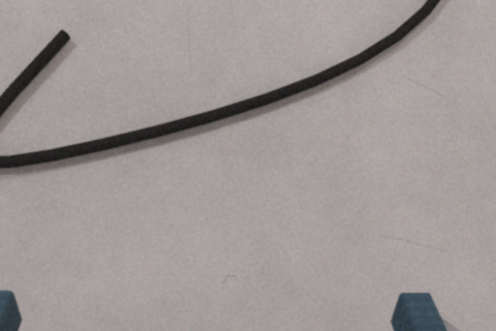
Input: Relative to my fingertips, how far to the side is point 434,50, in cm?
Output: 8.0 centimeters to the right
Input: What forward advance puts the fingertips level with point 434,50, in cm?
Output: 11.1 centimeters
